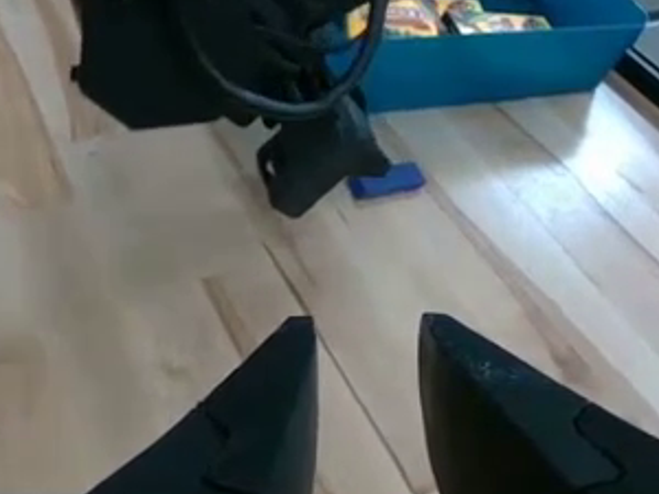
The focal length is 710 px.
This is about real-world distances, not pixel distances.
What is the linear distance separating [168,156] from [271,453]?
1.328 feet

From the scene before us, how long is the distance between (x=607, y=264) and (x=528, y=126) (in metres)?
0.13

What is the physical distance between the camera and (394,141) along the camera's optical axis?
0.50m

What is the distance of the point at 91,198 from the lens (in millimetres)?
420

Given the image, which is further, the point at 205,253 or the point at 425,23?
the point at 425,23

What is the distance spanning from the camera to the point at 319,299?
0.40 metres

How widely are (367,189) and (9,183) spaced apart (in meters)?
0.21

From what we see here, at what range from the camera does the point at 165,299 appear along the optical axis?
38.3 centimetres

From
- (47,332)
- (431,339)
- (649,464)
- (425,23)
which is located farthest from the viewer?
(425,23)

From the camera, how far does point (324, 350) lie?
37.8 centimetres

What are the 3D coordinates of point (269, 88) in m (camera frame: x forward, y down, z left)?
(0.328, -0.072, 0.028)

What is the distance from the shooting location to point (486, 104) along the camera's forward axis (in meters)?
0.54

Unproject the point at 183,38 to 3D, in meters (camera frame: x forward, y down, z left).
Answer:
(0.256, -0.075, 0.053)

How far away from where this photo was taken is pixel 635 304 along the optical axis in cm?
43.5

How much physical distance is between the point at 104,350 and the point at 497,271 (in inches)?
9.04

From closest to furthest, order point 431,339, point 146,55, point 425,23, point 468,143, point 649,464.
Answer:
point 649,464 → point 431,339 → point 146,55 → point 468,143 → point 425,23

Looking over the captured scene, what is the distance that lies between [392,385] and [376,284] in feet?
0.21

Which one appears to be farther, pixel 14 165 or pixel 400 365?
pixel 14 165

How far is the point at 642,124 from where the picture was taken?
0.56m

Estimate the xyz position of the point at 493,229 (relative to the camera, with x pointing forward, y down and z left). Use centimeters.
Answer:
(45.7, -1.1, -10.3)

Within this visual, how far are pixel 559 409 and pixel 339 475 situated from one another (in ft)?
0.90

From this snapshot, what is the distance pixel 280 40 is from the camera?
32.0 cm

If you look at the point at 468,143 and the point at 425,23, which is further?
the point at 425,23
